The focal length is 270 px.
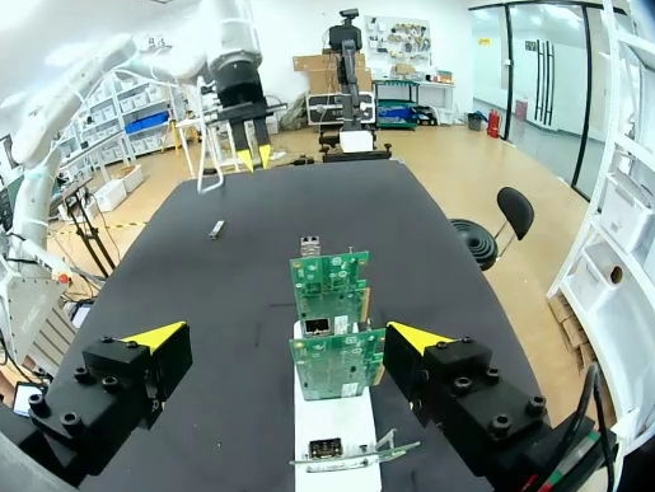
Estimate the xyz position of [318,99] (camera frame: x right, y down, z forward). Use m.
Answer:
(-0.074, -1.843, 3.039)

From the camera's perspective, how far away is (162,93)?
107.87 inches

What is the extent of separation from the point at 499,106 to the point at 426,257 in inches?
178.91

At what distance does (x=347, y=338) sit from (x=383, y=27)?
441.3 centimetres

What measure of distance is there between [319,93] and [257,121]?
318.2cm

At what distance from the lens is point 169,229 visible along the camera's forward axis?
527mm

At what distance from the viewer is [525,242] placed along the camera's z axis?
1541mm

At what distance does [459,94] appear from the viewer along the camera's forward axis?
367.0 centimetres

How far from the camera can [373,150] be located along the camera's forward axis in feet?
7.665

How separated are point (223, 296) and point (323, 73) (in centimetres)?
338.2

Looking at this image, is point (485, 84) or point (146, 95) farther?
point (485, 84)

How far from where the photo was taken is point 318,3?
2.551 metres

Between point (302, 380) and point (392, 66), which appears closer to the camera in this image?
point (302, 380)

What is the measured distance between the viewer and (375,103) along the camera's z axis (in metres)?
3.276

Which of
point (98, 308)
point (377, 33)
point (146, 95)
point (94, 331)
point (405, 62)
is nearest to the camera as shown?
point (94, 331)

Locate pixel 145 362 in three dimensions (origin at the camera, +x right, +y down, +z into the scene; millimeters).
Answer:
(-52, 35, 60)

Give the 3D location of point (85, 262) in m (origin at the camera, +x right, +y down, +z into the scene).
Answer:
(-2.036, 0.176, 1.597)

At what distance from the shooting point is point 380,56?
10.694 ft

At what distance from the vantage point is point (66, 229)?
6.769 feet

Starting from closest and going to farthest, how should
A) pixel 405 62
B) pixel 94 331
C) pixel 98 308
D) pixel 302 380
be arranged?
pixel 302 380 → pixel 94 331 → pixel 98 308 → pixel 405 62

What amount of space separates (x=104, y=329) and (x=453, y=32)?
16.821ft

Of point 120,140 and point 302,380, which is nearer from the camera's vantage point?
point 302,380

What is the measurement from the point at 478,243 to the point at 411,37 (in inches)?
150.60
